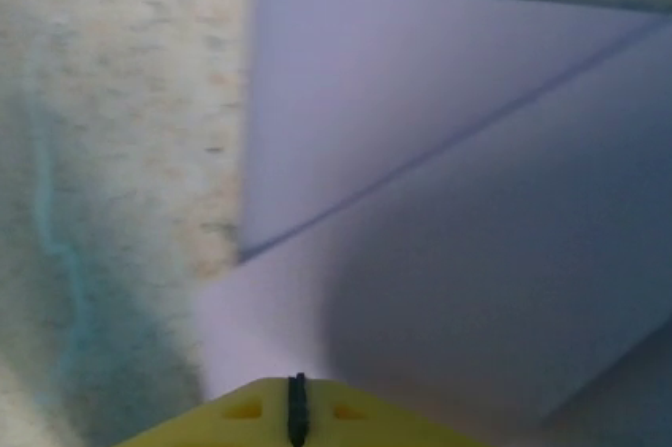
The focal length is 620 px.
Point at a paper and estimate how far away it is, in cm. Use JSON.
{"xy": [481, 286], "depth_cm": 8.4}
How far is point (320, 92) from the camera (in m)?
0.098
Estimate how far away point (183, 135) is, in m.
0.128
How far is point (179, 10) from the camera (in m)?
0.119
